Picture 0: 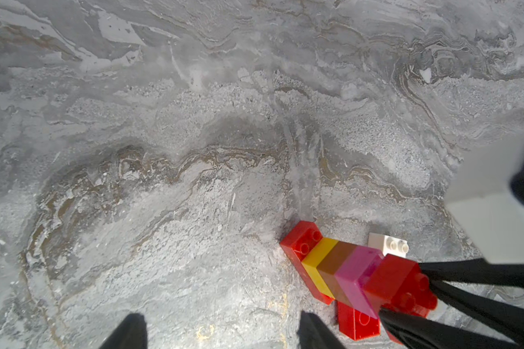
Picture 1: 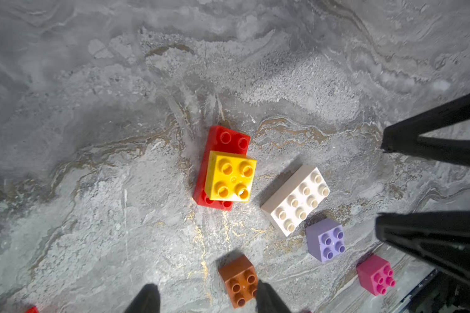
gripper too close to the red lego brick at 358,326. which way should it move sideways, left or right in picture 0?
left

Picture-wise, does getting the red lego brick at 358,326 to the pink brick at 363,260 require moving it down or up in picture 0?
up

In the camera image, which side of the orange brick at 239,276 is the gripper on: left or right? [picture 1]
left

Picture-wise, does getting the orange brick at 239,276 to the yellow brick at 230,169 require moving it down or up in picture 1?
up

